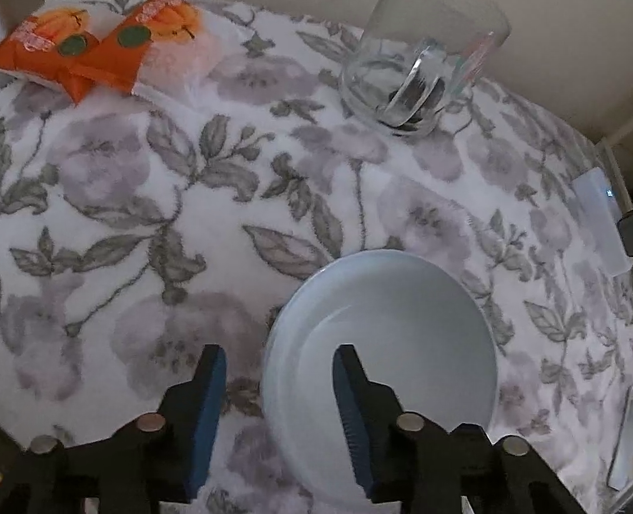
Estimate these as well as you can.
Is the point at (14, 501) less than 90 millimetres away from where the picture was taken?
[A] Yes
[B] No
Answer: A
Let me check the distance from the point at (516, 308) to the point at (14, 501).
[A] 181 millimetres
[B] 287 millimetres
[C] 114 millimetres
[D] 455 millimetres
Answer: B
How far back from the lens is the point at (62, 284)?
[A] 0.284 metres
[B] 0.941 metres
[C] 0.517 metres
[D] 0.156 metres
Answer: D
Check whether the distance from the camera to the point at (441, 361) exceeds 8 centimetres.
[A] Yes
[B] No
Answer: A
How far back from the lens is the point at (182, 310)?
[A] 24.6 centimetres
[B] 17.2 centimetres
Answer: B
